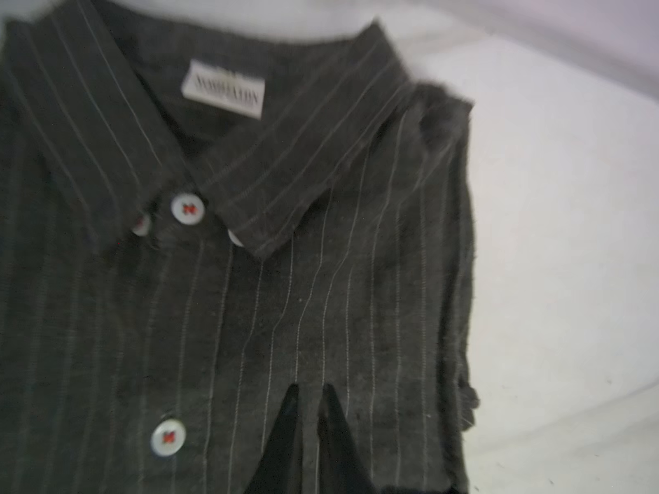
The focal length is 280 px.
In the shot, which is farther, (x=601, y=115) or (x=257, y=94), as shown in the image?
(x=601, y=115)

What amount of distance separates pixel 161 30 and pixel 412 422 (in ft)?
0.665

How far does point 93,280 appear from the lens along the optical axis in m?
0.107

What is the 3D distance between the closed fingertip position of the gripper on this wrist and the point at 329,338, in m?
0.032

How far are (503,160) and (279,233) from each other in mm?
155

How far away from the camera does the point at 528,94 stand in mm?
186

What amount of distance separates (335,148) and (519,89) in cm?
14.6

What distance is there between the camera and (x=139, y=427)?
0.342 feet

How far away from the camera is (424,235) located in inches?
5.30

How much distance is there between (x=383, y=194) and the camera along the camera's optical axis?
12.5 centimetres

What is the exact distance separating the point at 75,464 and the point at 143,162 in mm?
111

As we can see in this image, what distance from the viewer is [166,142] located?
10.7cm

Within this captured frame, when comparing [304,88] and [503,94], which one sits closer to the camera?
[304,88]

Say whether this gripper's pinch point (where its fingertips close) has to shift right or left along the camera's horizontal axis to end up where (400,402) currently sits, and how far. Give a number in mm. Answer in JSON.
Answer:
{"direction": "right", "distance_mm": 38}

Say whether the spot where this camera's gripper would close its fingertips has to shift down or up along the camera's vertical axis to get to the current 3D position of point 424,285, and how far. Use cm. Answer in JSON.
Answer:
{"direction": "up", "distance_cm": 3.3}

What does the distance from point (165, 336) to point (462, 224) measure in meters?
0.144

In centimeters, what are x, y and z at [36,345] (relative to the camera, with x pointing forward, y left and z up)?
(10.1, 11.3, -3.6)

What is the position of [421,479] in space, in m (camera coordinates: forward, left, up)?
(0.125, -0.040, -0.095)

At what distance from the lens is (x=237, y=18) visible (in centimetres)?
15.6

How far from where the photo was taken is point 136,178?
102 mm

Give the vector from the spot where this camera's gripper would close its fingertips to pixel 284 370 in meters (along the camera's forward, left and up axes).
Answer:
(0.024, 0.013, 0.001)

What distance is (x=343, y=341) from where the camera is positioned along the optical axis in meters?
0.125

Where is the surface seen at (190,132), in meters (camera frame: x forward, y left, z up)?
(0.117, 0.061, 0.047)

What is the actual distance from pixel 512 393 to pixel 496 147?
5.65 inches

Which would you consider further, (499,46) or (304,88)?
(499,46)
